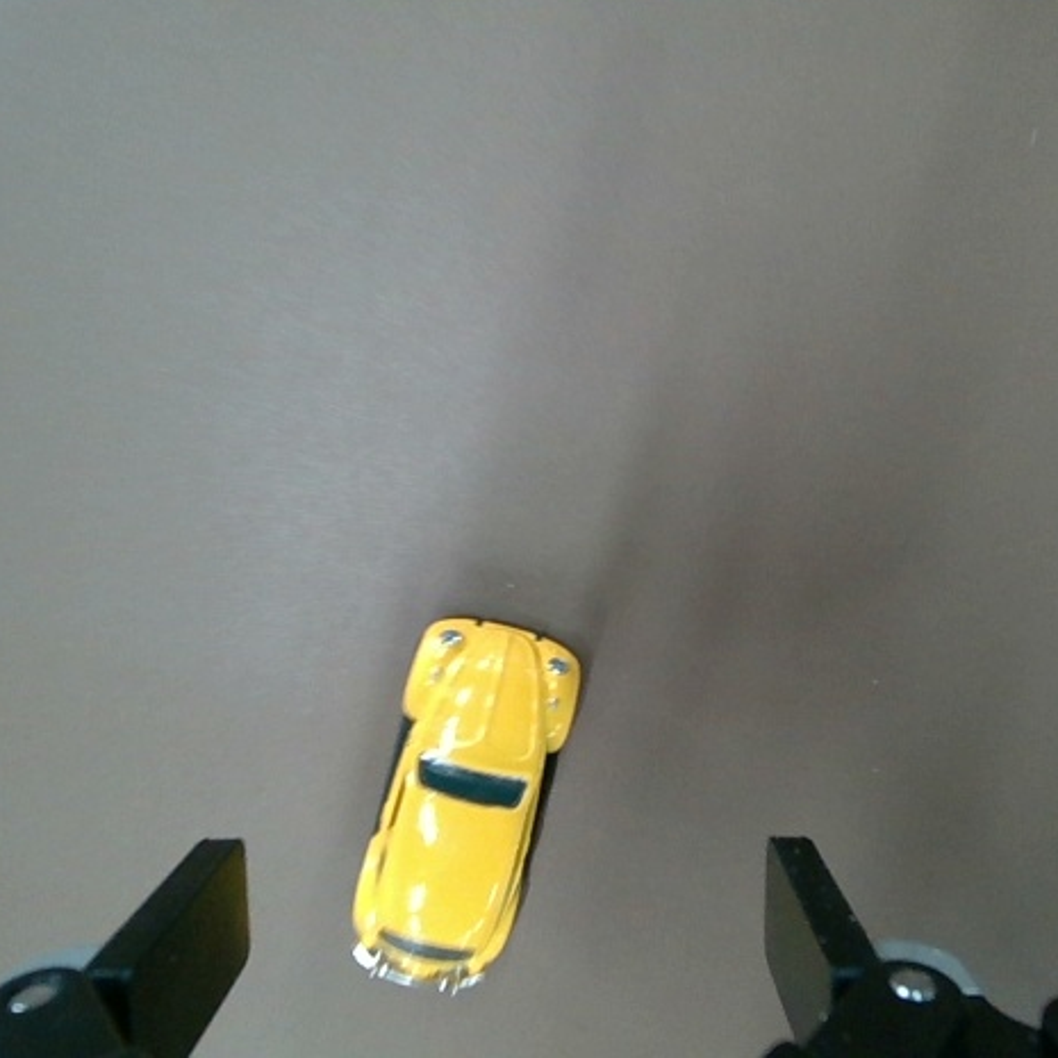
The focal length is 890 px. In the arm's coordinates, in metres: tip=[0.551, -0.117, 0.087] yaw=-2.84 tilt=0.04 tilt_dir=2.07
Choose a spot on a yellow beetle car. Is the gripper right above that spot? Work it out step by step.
Yellow beetle car: at (490, 704)
Spot straight below the gripper: (524, 719)
Gap right in the picture ≈ -0.009 m
Gap up in the picture ≈ 0.005 m
Picture right, in the arm's axes = (cos(yaw), sin(yaw)) = (cos(-2.84), sin(-2.84)) = (-0.955, -0.297)
Picture up, in the arm's axes = (-sin(yaw), cos(yaw)) = (0.297, -0.955)
Move = gap right × picture right + gap up × picture up = -0.009 × (-0.955, -0.297) + 0.005 × (0.297, -0.955) = (0.010, -0.002) m
New position = tip + move = (0.551, -0.117) + (0.010, -0.002) = (0.561, -0.119) m
Length of the move = √(0.010² + (-0.002)²) = 0.010 m
Lined up (within 0.02 m)? 0.010 < 0.02, so yes
